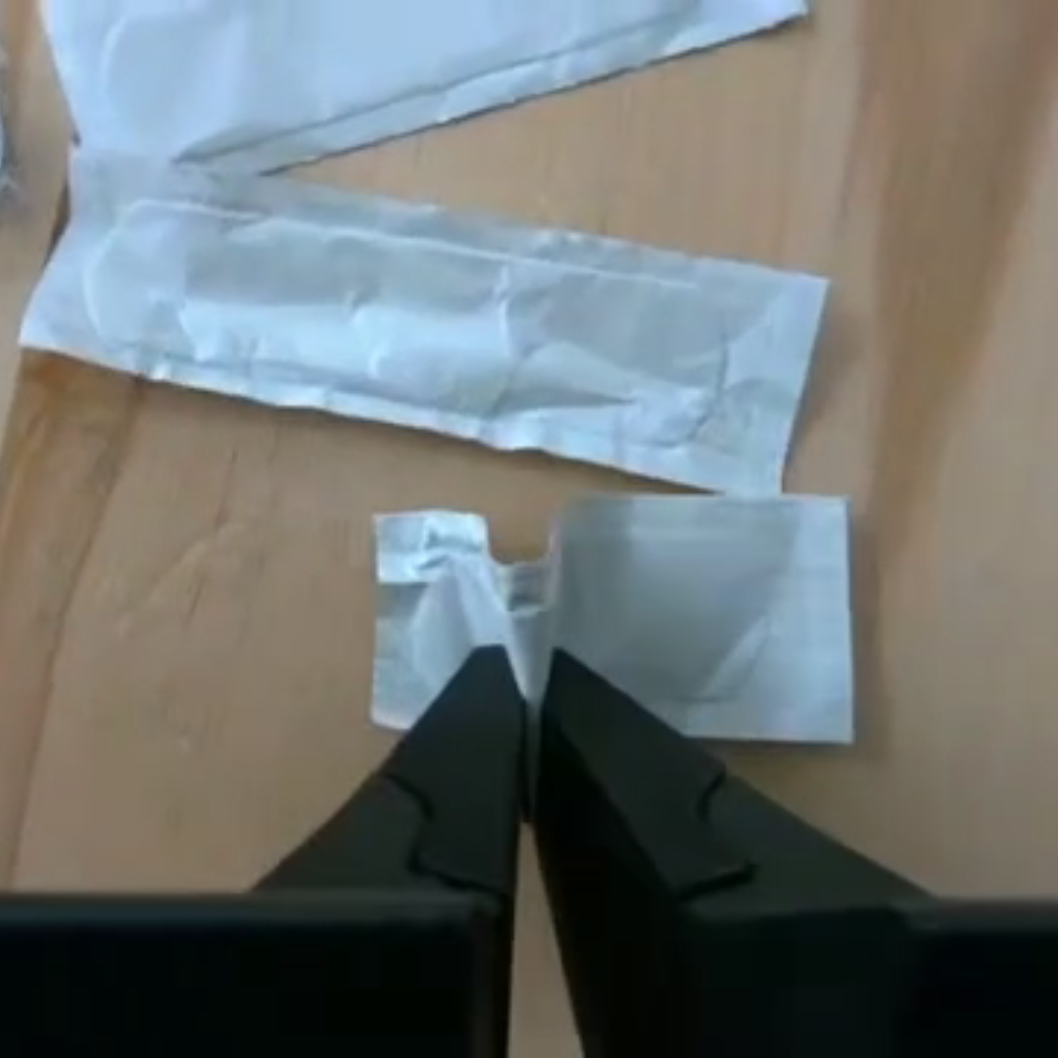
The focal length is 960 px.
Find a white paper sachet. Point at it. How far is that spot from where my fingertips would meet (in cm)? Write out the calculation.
Where the fingertips would meet: pixel (514, 703), depth ~ 11.0 cm
White paper sachet: pixel (298, 295), depth ~ 9.4 cm
Ahead = object depth - fingertip depth = 9.4 - 11.0 = -1.6 cm
Right of the fingertips ~ -2.3 cm
Down from the fingertips ~ -4.3 cm
Distance = sqrt(ahead**2 + right**2 + down**2) = sqrt((-1.6)**2 + (-2.3)**2 + (-4.3)**2) = 5.1 cm
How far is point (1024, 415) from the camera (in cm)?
8.9
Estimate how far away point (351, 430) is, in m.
0.09
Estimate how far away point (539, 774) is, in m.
0.09
